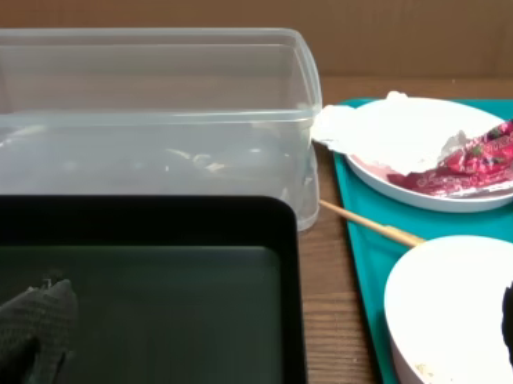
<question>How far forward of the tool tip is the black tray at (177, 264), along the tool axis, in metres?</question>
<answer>0.17 metres ahead.</answer>
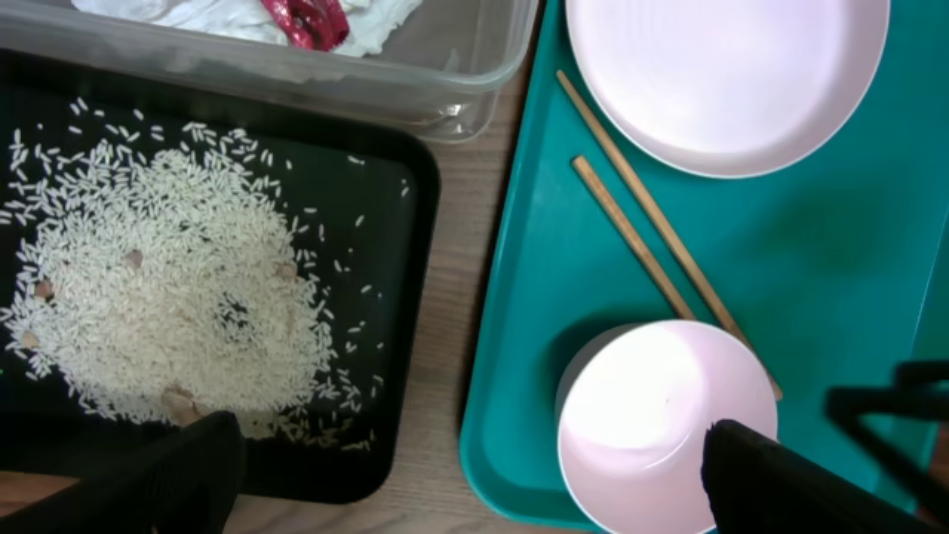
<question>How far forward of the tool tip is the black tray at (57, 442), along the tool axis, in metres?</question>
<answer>0.11 metres ahead.</answer>
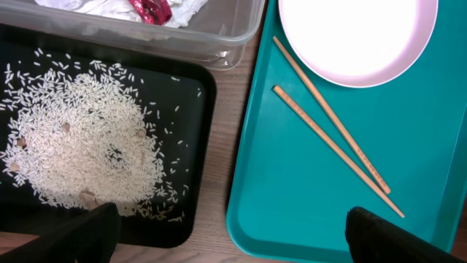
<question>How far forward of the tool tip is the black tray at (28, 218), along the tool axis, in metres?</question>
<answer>0.11 metres ahead.</answer>
